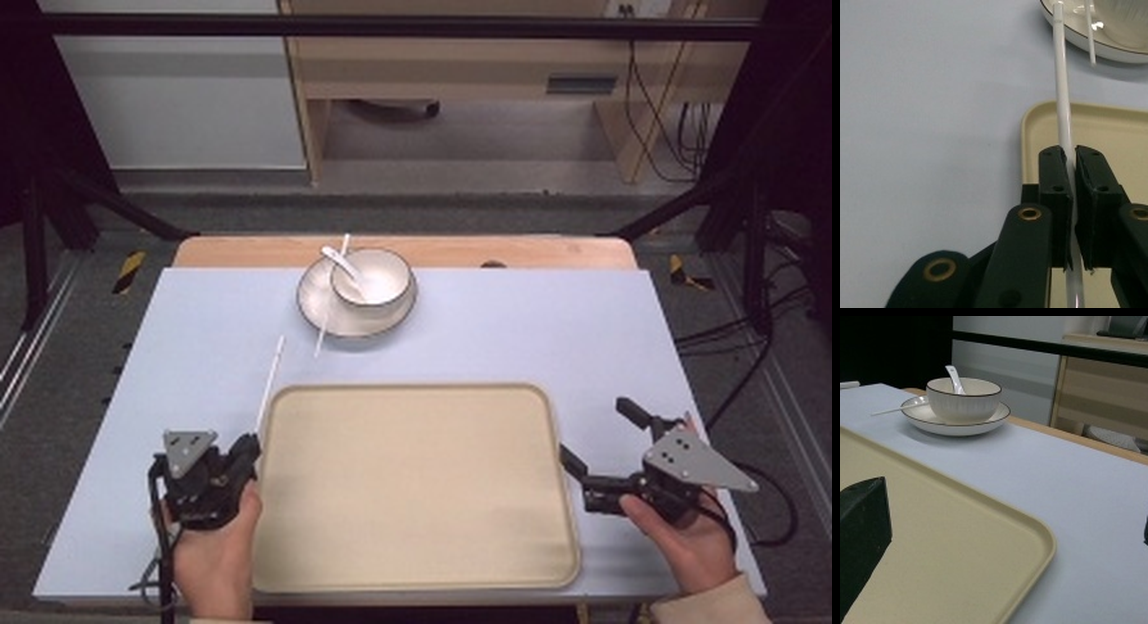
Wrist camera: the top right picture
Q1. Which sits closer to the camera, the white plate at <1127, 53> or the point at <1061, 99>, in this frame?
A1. the point at <1061, 99>

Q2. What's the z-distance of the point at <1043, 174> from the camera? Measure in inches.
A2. 3.4 inches

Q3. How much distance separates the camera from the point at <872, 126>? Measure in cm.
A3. 20.6 centimetres

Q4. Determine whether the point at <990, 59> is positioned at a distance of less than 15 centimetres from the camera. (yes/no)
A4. no

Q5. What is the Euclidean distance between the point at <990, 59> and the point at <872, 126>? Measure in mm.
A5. 126 millimetres

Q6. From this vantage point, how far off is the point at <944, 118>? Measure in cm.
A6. 21.7 centimetres

